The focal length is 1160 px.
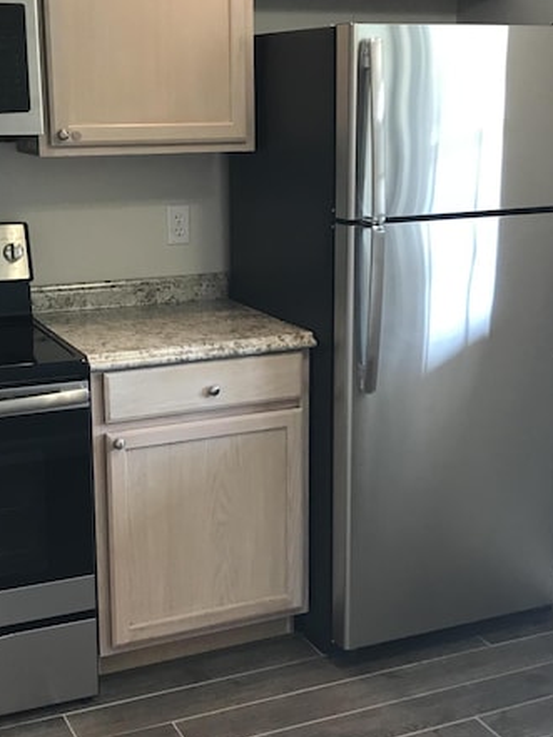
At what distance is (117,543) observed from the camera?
9.38 feet

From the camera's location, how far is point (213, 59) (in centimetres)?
300

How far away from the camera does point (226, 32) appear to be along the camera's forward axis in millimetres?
2994

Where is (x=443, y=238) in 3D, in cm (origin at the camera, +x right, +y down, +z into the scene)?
(41, -32, 287)

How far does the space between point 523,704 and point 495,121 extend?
4.73 ft

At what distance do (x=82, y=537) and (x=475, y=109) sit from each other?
1415mm

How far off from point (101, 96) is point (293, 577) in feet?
4.42

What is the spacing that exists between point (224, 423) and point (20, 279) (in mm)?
693

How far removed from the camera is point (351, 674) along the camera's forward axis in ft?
9.88

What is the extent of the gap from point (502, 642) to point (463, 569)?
249mm

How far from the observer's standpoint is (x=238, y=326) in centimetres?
306

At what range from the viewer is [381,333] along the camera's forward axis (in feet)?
9.35

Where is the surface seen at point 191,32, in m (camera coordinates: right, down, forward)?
(-0.22, -0.86, 2.96)

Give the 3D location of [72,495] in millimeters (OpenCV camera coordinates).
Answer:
(-486, 303, 2753)

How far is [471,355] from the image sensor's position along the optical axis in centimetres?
300

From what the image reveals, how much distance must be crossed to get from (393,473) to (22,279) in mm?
1113

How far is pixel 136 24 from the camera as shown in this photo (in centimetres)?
290

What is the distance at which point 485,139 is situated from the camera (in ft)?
9.46
